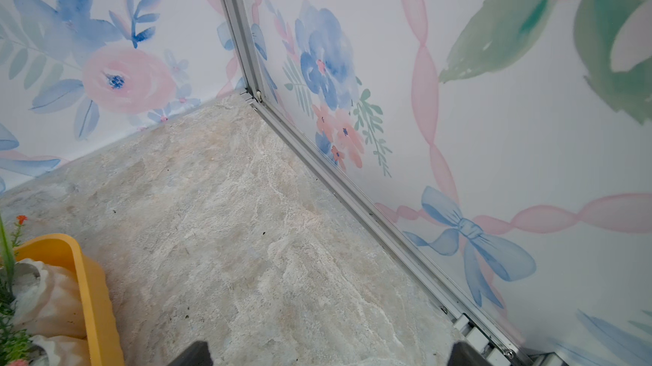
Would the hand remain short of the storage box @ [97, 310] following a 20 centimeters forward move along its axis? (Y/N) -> N
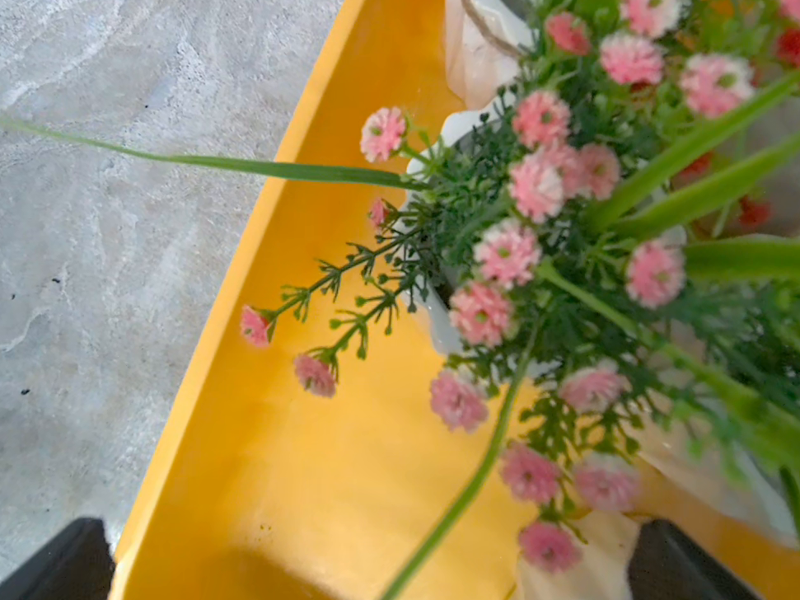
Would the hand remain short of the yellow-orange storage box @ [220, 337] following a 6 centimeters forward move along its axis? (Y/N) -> Y
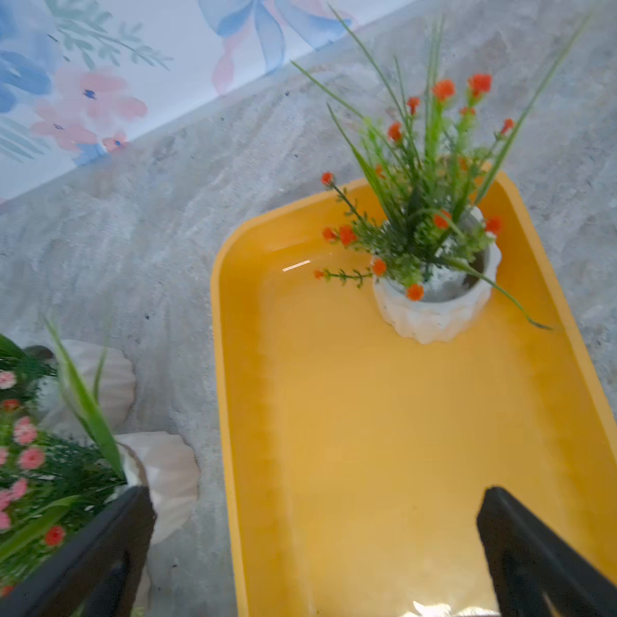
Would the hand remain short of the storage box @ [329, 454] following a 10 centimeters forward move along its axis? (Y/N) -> Y
